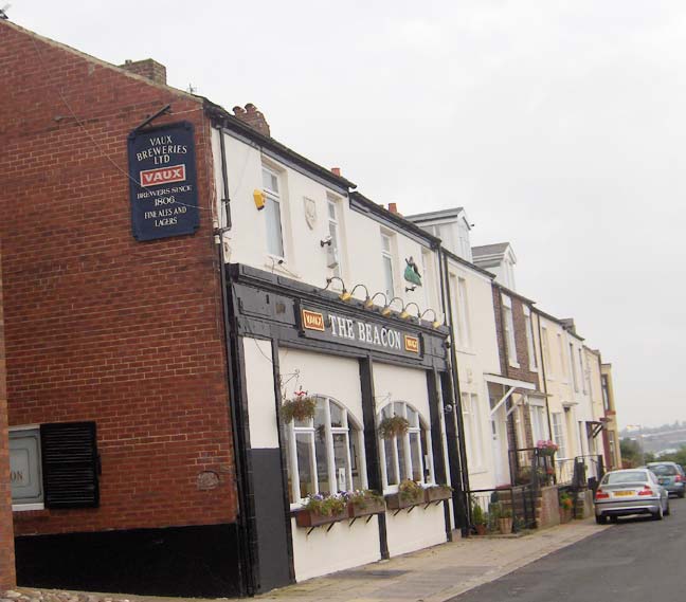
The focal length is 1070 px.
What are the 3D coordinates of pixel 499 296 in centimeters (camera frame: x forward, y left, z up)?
(3133, -458, 12)

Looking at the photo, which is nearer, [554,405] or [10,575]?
[10,575]

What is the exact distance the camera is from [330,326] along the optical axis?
1798 centimetres

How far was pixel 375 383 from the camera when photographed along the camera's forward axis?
792 inches

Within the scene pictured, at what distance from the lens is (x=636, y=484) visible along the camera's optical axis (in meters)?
27.9

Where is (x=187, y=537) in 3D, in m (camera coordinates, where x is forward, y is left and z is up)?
(14.13, 2.05, -3.14)

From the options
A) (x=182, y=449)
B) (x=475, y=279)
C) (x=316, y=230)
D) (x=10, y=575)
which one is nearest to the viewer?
(x=10, y=575)

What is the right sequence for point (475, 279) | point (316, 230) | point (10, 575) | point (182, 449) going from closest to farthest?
point (10, 575) < point (182, 449) < point (316, 230) < point (475, 279)

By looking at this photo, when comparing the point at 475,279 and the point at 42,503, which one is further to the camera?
the point at 475,279

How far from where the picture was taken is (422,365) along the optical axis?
75.8 feet

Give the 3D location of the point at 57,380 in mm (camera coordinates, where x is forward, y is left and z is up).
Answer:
(15203, 4064, -1131)

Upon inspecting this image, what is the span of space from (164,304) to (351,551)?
5.78m

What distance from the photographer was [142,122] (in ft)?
49.5

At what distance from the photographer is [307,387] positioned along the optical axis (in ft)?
55.9

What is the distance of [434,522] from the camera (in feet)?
74.4

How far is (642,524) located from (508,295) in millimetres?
8427

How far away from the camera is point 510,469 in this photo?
30250mm

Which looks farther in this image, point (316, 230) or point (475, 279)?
point (475, 279)

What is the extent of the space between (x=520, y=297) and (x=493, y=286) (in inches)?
132

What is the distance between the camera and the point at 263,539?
1453 centimetres

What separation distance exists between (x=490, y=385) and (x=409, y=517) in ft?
30.3

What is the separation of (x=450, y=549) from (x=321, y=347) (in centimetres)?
632

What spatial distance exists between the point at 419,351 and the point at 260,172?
7.73 m
